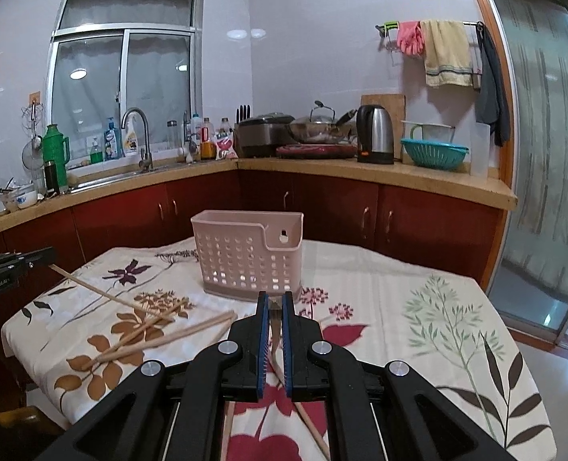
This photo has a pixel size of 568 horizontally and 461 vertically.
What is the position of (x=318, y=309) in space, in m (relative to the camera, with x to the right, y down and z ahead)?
(0.059, 0.132, 0.398)

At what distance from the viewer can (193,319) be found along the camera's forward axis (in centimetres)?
37.3

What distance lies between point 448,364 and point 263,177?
3.164 ft

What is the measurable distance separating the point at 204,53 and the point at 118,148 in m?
0.907

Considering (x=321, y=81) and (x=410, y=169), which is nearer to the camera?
(x=410, y=169)

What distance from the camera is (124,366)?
0.849ft

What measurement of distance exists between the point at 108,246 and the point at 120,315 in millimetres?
586

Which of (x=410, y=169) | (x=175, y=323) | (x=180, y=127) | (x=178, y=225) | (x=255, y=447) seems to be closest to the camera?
(x=255, y=447)

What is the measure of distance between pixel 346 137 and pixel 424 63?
0.567 m

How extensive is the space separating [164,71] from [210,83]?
15.39 inches

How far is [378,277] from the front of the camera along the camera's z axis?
480mm

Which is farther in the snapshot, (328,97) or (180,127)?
(180,127)

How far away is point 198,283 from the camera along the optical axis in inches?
18.81

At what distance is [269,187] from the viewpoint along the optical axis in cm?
104.9

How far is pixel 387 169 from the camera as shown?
2.306 ft

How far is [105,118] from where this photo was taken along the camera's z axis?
1.182 m

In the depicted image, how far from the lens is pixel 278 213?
0.420m

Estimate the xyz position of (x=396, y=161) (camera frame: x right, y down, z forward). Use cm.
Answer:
(52.0, -32.1, 103.2)

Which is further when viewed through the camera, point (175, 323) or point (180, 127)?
point (180, 127)

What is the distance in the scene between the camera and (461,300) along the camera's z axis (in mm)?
374

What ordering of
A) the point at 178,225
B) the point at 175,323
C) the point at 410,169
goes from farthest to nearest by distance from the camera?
the point at 178,225
the point at 410,169
the point at 175,323

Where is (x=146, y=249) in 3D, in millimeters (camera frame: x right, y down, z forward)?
(-424, 57, 676)

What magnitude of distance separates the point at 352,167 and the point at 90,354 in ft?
2.629
